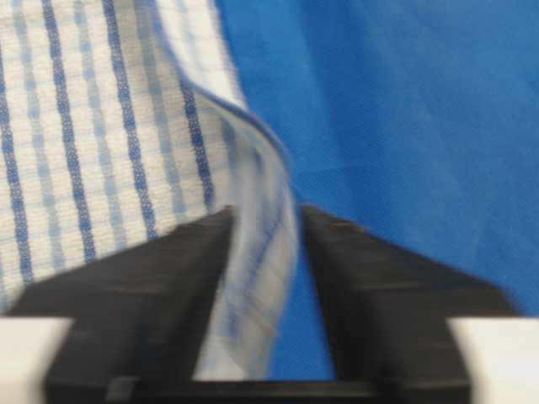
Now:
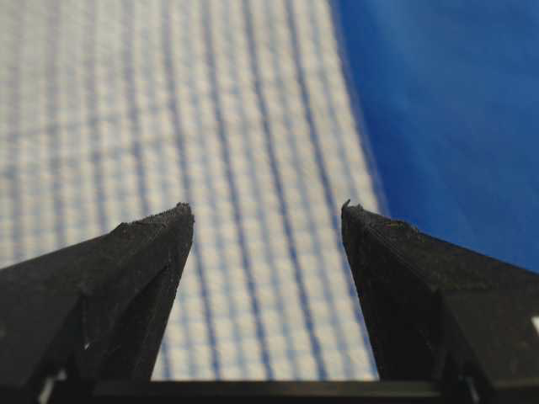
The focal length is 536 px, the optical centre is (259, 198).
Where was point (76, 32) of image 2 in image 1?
out of view
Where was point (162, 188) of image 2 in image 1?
[27, 68]
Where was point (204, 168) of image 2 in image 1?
[84, 38]
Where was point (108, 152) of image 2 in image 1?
out of view
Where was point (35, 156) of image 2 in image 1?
out of view
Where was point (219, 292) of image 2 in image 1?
[107, 206]
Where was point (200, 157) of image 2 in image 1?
[79, 23]
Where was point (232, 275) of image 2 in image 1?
[125, 183]
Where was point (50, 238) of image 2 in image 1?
out of view
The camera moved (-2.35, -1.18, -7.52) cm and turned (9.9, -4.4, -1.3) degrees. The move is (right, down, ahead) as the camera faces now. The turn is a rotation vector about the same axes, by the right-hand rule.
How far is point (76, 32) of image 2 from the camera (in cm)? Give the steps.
In image 1: out of view, so can't triangulate
Estimated depth ≈ 36.7 cm
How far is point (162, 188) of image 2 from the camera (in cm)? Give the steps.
In image 1: (27, 68)
Lens distortion: small
With the camera's turn undone = (27, 68) rotated by (-9.9, 4.4, 1.3) degrees = (82, 161)
Shift in x = 82 - 162 = -80 px
Pixels from centre = 82 - 259 = -177 px
Depth = (focal length · move right - pixels from centre · move ahead) / shift = (536 · (-2.35) - (-177) · (-7.52)) / (-80) = (-1259.6 - 1331.04) / (-80) = -2590.64 / (-80) = 32.4 cm
